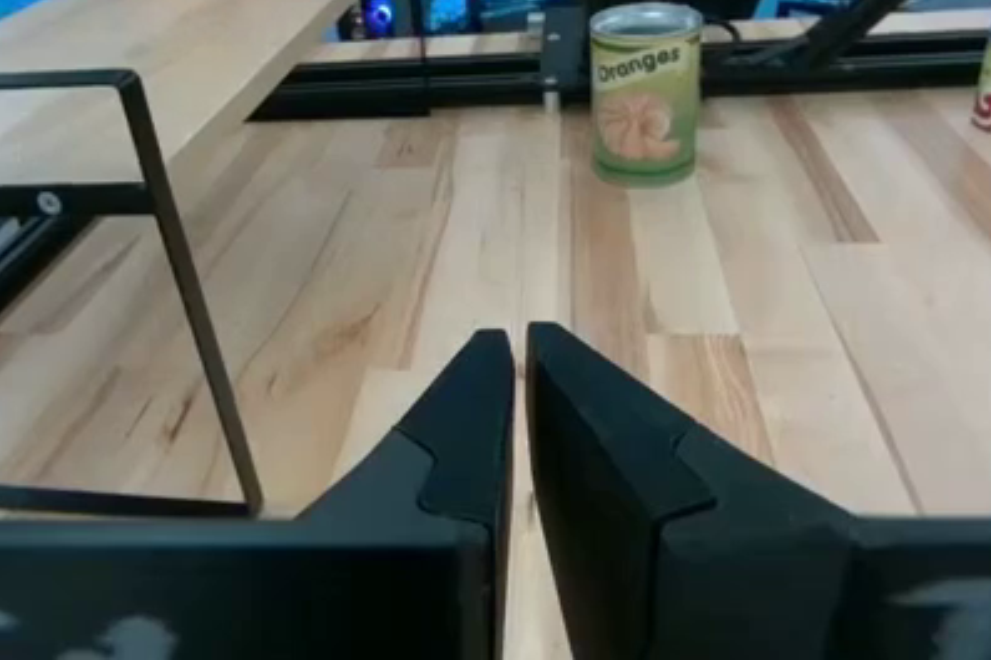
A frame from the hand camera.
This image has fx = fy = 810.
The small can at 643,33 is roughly 6 centimeters across.
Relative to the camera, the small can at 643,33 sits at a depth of 48 centimeters.
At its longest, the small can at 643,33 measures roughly 11 centimeters.
